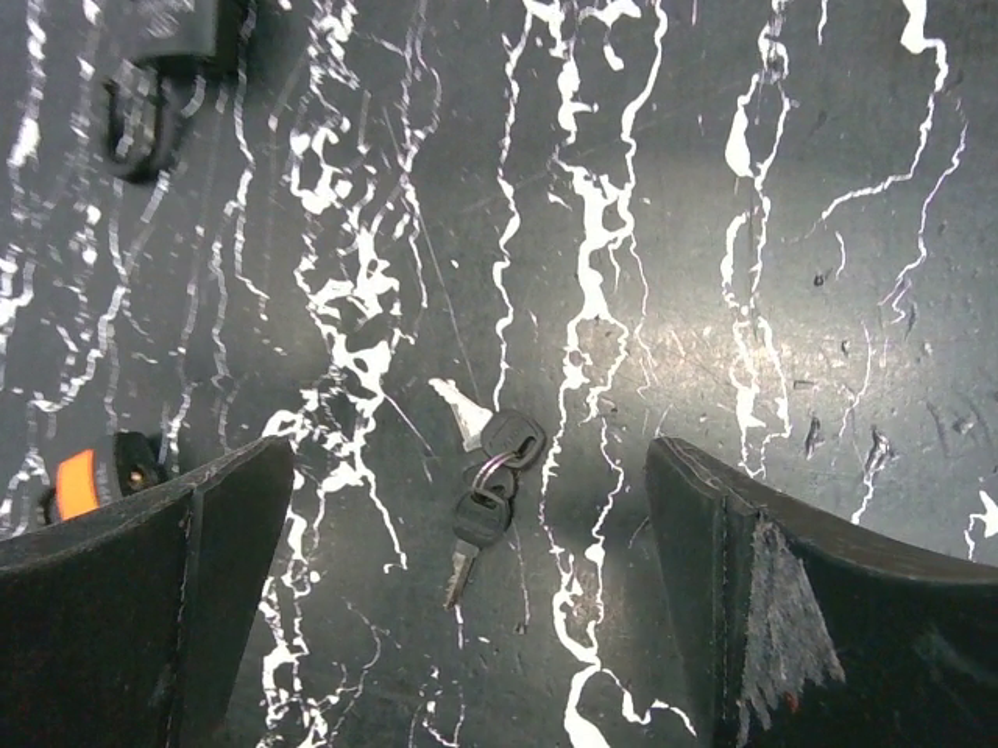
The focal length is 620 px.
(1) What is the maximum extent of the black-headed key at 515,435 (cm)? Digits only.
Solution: 2.4
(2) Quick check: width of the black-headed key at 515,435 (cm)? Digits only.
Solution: 1.7
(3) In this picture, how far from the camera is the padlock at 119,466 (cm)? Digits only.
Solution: 27.1
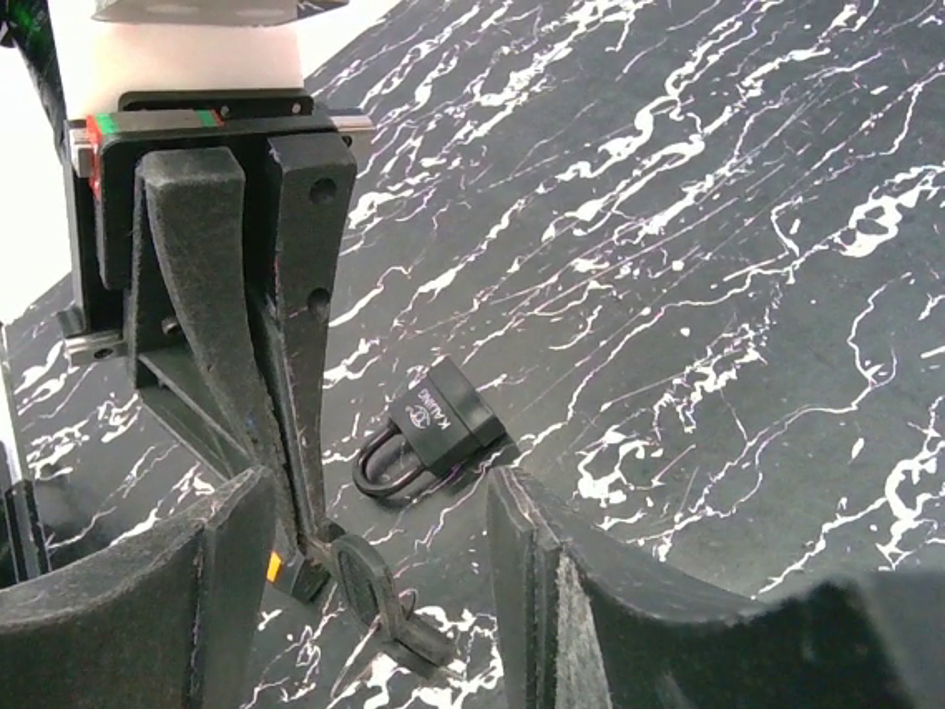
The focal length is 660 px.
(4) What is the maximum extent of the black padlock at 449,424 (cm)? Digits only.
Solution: 8.7
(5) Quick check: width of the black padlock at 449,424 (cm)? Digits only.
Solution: 5.3
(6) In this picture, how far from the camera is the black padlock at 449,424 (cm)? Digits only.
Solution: 35.7
